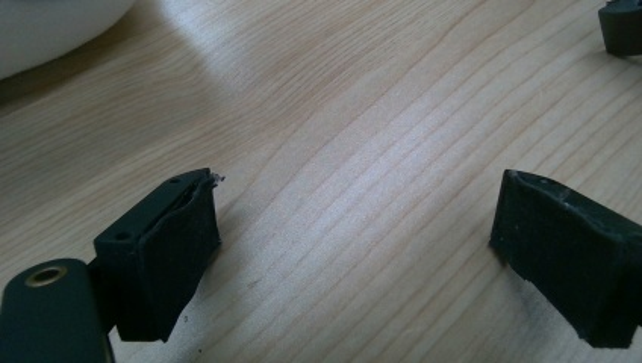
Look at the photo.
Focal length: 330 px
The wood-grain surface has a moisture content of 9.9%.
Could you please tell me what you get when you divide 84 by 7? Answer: Dividing 84 by 7 gives 12.
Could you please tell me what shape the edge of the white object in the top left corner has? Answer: The visible edge of the white object is smoothly curved.
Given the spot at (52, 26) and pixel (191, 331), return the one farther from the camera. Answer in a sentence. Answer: In this photo, of the spot at (52, 26) and pixel (191, 331), the more distant one is the spot at (52, 26).
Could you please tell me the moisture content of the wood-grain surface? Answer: The moisture content of the wood-grain surface is 9.9%.
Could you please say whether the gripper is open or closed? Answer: The gripper is open, with a wide gap between its fingers.
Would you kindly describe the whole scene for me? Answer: The photo looks down at a light surface with a wood-grain pattern, with a dark gripper finger on each side of the view. Part of a white object shows in the top left corner, and a small part of a dark object shows in the top right corner.
